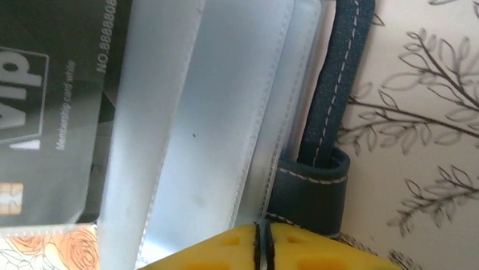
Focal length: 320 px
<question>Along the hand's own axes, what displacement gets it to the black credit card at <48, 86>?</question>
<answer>Left 6.4 centimetres / up 4.1 centimetres / forward 1.9 centimetres.</answer>
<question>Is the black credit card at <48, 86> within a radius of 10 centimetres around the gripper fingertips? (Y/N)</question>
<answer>Y.</answer>
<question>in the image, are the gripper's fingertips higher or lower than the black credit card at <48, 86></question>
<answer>Lower.</answer>
